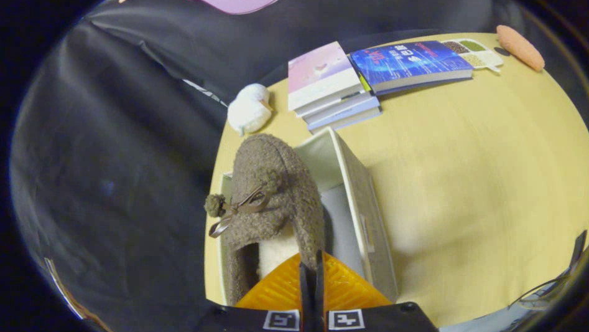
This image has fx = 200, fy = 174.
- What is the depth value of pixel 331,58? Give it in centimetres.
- 43.1 cm
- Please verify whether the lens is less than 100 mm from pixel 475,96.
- nope
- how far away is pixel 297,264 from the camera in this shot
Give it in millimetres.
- 119 mm
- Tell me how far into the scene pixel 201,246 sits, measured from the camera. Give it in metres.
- 0.638 m
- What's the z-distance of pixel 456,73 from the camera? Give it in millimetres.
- 295 mm
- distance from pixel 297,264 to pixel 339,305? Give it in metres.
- 0.050 m
